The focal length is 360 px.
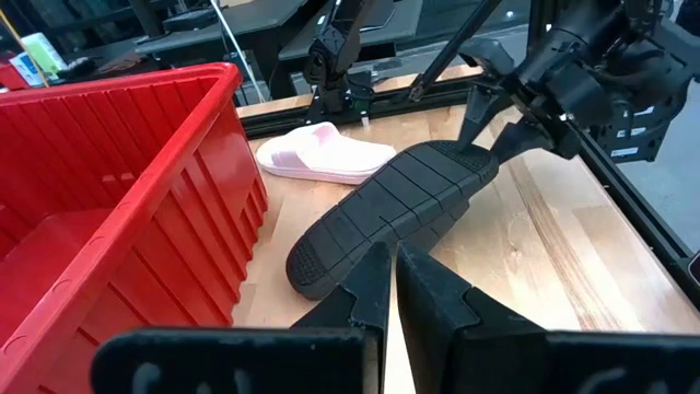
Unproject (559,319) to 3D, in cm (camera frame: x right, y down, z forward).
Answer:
(18.8, 10.8, 32.0)

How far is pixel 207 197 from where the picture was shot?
0.355m

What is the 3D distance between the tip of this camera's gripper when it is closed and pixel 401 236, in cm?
26.5

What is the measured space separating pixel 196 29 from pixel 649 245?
1127 mm

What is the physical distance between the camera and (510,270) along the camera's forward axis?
369mm

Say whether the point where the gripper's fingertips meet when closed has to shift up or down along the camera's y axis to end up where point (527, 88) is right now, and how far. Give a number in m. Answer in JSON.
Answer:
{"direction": "up", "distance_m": 0.135}

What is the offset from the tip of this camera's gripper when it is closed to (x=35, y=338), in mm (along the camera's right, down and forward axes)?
(-155, 44, 51)

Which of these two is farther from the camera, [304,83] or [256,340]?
[304,83]

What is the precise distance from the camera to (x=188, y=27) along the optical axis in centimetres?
101.1

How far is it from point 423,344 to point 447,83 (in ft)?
2.285

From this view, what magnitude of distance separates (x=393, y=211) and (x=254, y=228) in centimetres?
20.0

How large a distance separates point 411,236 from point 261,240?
8.53 inches

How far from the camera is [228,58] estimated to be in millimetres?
945

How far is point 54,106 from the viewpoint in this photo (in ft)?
1.597

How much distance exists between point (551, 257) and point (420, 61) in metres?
0.620

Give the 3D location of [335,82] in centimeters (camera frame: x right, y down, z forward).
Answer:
(-3.2, -21.3, 63.8)

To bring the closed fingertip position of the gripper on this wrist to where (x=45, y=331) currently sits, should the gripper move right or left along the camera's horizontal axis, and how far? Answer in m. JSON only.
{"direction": "left", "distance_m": 0.154}

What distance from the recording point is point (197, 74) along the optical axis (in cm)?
45.0

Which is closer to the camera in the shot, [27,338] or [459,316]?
[459,316]

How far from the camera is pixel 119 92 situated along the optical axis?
468mm

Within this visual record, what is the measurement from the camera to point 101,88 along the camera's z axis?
1.539 ft

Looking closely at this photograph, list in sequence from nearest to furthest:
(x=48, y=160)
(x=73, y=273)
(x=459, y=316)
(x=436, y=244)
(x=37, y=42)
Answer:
(x=459, y=316), (x=73, y=273), (x=436, y=244), (x=48, y=160), (x=37, y=42)

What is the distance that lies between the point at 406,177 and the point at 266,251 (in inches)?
8.20

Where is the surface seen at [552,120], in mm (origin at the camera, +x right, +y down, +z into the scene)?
(217, -87, 381)

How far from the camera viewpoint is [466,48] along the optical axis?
0.359m

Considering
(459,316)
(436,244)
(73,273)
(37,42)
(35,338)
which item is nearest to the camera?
(459,316)

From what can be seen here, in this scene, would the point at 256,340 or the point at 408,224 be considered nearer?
the point at 256,340
